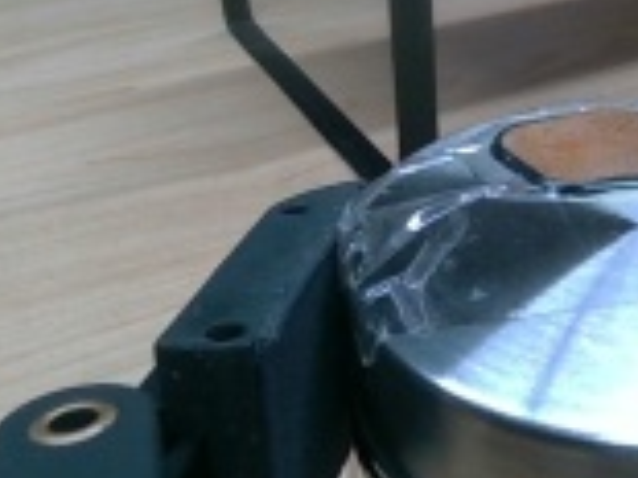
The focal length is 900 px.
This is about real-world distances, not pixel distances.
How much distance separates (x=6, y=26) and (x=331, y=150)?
0.226 m

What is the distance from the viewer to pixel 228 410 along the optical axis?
0.243 ft

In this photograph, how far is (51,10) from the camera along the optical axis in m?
0.494

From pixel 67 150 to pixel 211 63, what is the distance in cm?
8.6

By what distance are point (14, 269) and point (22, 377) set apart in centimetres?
5.3

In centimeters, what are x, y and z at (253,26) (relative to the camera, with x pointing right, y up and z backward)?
(-2.8, 9.5, -41.5)

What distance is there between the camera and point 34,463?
6.9 cm

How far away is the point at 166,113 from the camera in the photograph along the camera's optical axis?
0.370 meters

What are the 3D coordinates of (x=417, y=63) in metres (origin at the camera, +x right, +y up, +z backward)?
(0.026, 0.047, -0.238)

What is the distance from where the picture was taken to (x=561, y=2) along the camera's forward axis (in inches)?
17.04

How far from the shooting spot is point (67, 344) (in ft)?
0.832

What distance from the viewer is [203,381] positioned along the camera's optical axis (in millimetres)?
74

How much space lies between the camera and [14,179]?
0.337m

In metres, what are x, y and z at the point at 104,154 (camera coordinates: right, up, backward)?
(-0.074, 0.031, -0.346)

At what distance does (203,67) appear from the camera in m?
0.405
